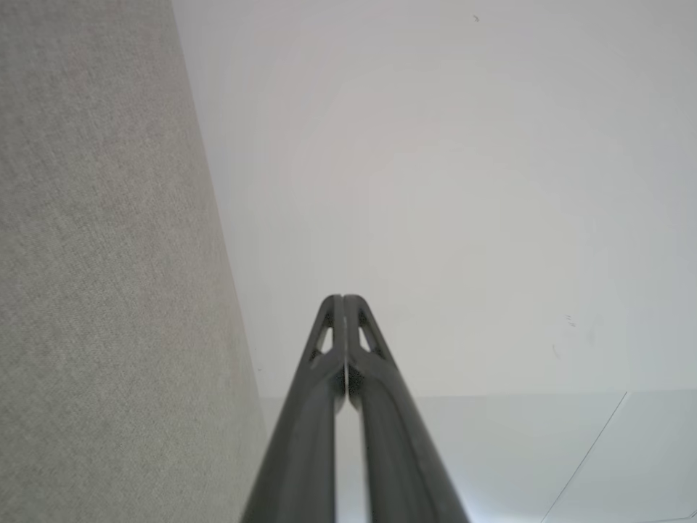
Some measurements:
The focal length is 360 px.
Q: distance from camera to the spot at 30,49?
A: It's roughly 14.8 cm from the lens.
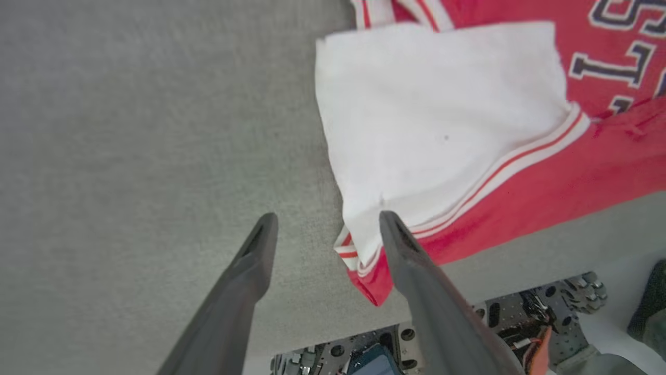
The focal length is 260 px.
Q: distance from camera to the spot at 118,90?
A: It's roughly 11.9 cm from the lens.
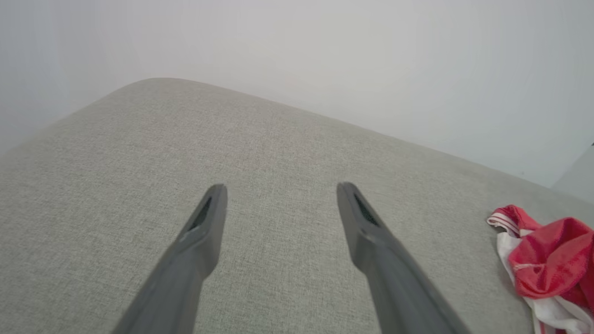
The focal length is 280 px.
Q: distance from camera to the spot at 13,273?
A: It's roughly 16.2 cm from the lens.
